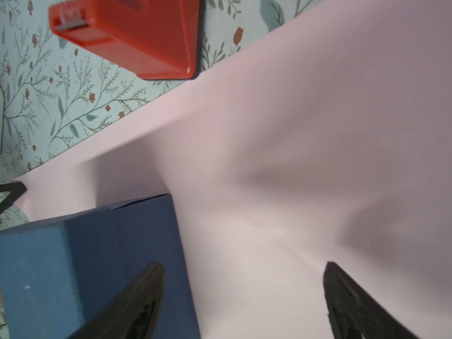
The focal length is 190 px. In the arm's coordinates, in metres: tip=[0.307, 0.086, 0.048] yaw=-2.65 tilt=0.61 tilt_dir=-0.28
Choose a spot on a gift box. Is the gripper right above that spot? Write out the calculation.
Gift box: at (62, 263)
Where the gripper would land: (270, 241)
Error right in the picture ≈ -0.080 m
Error up in the picture ≈ 0.004 m
Picture right, in the arm's axes = (cos(yaw), sin(yaw)) = (cos(-2.65), sin(-2.65)) = (-0.882, -0.472)
Picture up, in the arm's axes = (-sin(yaw), cos(yaw)) = (0.472, -0.882)
Move = error right × picture right + error up × picture up = -0.080 × (-0.882, -0.472) + 0.004 × (0.472, -0.882) = (0.072, 0.034) m
New position = tip + move = (0.307, 0.086) + (0.072, 0.034) = (0.379, 0.120) m
Distance to move = √(0.072² + 0.034²) = 0.080 m
Lined up (within 0.02 m)? 0.080 ≥ 0.02, so no
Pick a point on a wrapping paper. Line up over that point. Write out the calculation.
Wrapping paper: at (297, 147)
Where the gripper would land: (270, 241)
Error right in the picture ≈ 0.018 m
Error up in the picture ≈ 0.061 m
Picture right, in the arm's axes = (cos(yaw), sin(yaw)) = (cos(-2.65), sin(-2.65)) = (-0.882, -0.472)
Picture up, in the arm's axes = (-sin(yaw), cos(yaw)) = (0.472, -0.882)
Move = error right × picture right + error up × picture up = 0.018 × (-0.882, -0.472) + 0.061 × (0.472, -0.882) = (0.013, -0.062) m
New position = tip + move = (0.307, 0.086) + (0.013, -0.062) = (0.320, 0.024) m
Distance to move = √(0.013² + (-0.062)²) = 0.063 m
Lined up already (within 0.02 m)? 0.063 ≥ 0.02, so no
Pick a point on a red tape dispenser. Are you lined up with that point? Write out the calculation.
Red tape dispenser: at (136, 38)
Where the gripper would land: (270, 241)
Error right in the picture ≈ -0.059 m
Error up in the picture ≈ 0.114 m
Picture right, in the arm's axes = (cos(yaw), sin(yaw)) = (cos(-2.65), sin(-2.65)) = (-0.882, -0.472)
Picture up, in the arm's axes = (-sin(yaw), cos(yaw)) = (0.472, -0.882)
Move = error right × picture right + error up × picture up = -0.059 × (-0.882, -0.472) + 0.114 × (0.472, -0.882) = (0.106, -0.073) m
New position = tip + move = (0.307, 0.086) + (0.106, -0.073) = (0.413, 0.013) m
Distance to move = √(0.106² + (-0.073)²) = 0.129 m
Lined up (within 0.02 m)? 0.129 ≥ 0.02, so no
